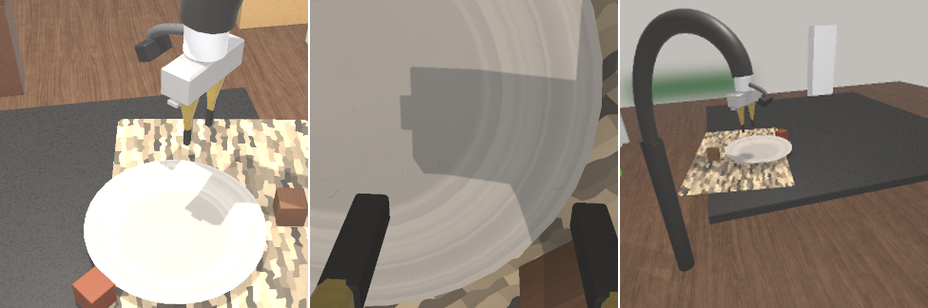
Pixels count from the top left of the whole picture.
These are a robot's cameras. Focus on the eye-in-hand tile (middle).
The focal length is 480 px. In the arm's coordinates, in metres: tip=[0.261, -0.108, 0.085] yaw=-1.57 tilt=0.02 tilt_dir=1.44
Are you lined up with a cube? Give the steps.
Cube: at (552, 283)
Where the gripper would land: (490, 54)
Error right in the picture ≈ 0.038 m
Error up in the picture ≈ -0.121 m
Picture right, in the arm's axes = (cos(yaw), sin(yaw)) = (cos(-1.57), sin(-1.57)) = (0.001, -1.000)
Picture up, in the arm's axes = (-sin(yaw), cos(yaw)) = (1.000, 0.001)
Move = error right × picture right + error up × picture up = 0.038 × (0.001, -1.000) + (-0.121) × (1.000, 0.001) = (-0.121, -0.038) m
Goal = tip + move = (0.261, -0.108) + (-0.121, -0.038) = (0.140, -0.146) m
Length of the move = √((-0.121)² + (-0.038)²) = 0.127 m
Lined up (within 0.02 m)? 0.127 ≥ 0.02, so no
